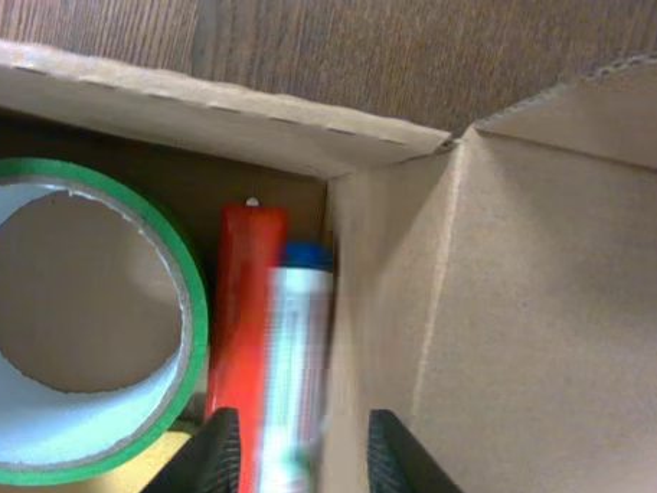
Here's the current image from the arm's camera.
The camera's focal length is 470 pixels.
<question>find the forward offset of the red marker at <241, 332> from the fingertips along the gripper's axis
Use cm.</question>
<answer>5.4</answer>
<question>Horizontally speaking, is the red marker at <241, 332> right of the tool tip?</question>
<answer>No.</answer>
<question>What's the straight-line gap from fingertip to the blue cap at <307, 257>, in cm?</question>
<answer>7.0</answer>
